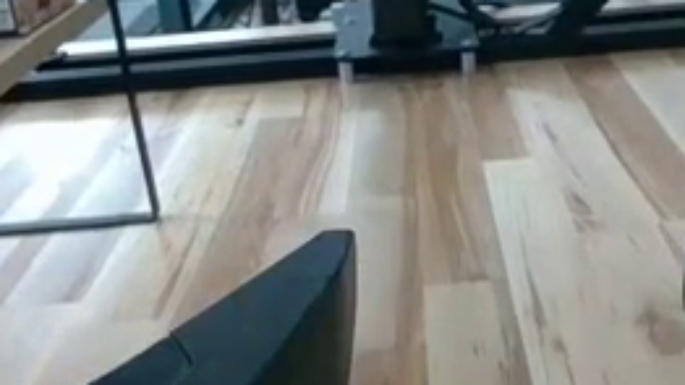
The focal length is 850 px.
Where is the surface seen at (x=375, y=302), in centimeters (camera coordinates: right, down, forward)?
(1.8, 5.5, 43.6)

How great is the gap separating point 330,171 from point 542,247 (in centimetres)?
17.6

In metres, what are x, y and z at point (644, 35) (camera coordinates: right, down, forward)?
(0.273, -0.142, 0.732)

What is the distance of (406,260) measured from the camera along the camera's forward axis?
0.47 m

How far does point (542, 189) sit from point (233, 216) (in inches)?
7.59

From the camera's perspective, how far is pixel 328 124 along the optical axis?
0.66 metres

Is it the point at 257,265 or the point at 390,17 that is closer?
the point at 257,265

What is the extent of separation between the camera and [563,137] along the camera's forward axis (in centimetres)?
58.4

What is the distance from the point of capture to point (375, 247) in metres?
0.48

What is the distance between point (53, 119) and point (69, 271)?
10.80 inches

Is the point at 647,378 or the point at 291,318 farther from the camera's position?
the point at 647,378

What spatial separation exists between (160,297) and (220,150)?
0.626 ft

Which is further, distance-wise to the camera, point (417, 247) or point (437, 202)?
point (437, 202)

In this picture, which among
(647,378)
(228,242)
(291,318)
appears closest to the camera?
(291,318)

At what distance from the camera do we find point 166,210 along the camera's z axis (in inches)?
22.07

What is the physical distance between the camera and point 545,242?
0.47m

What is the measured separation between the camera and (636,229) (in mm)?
462

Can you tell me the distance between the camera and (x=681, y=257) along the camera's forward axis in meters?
0.43

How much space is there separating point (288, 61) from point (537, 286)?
40.3 centimetres

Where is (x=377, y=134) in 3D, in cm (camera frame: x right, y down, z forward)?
(2.8, -4.3, 63.0)

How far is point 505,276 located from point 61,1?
263mm

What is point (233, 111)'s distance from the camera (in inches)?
28.06

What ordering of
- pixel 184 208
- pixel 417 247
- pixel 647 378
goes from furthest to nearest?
pixel 184 208, pixel 417 247, pixel 647 378
